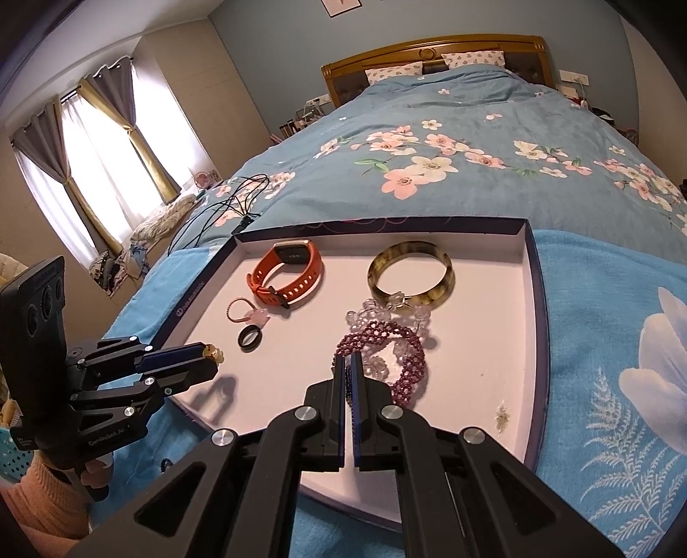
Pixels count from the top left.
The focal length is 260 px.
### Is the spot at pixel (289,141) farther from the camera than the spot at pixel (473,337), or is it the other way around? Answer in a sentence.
The spot at pixel (289,141), it's more distant.

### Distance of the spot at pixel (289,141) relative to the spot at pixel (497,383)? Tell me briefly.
Approximately 142.7 centimeters.

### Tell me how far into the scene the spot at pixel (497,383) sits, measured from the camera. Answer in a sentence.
I'd estimate 11.7 centimeters.

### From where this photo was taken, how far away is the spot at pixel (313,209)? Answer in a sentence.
It's 45.0 centimeters away.

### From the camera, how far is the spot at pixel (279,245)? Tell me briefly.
23.4 centimeters.

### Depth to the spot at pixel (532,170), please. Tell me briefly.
Looks like 35.9 centimeters.

